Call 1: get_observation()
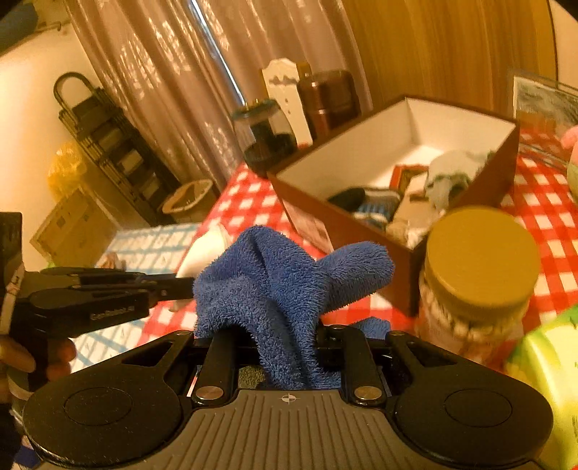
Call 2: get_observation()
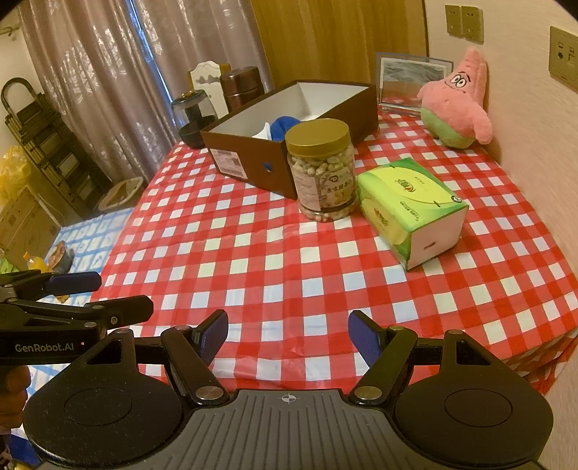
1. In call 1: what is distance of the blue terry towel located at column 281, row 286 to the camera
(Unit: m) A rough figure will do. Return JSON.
{"value_m": 0.12}
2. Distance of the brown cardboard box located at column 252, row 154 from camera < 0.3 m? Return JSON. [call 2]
{"value": false}
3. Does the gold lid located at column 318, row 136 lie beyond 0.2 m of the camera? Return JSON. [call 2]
{"value": true}
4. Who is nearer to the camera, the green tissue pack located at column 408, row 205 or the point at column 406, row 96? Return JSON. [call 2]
{"value": "green tissue pack located at column 408, row 205"}
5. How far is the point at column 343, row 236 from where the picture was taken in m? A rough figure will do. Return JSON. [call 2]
{"value_m": 0.39}
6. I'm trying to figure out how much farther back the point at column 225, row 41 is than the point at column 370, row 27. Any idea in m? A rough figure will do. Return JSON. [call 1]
{"value_m": 0.75}
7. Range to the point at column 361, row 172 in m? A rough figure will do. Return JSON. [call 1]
{"value_m": 0.46}
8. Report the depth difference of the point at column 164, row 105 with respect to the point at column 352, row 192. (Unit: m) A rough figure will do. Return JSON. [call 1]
{"value_m": 1.13}
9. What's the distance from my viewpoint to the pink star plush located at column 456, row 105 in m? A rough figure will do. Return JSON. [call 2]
{"value_m": 0.41}
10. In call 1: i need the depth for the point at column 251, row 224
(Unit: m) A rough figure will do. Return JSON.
{"value_m": 0.50}
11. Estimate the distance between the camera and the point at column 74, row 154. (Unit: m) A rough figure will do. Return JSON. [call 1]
{"value_m": 1.31}
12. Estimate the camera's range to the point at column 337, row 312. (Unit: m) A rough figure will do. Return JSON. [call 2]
{"value_m": 0.32}
